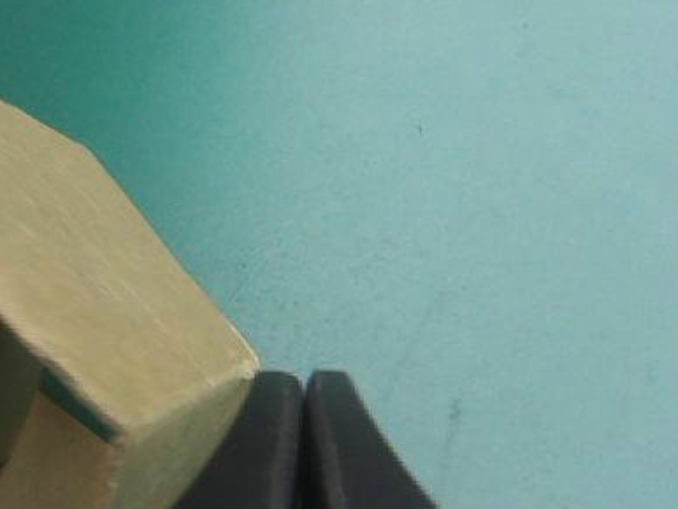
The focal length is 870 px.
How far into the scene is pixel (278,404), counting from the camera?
11 centimetres

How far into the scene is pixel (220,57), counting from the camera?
46 centimetres

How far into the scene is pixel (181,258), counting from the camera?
42 centimetres

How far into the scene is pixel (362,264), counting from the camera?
43 centimetres

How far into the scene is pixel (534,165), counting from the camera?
45 centimetres

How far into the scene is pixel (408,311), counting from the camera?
42 centimetres

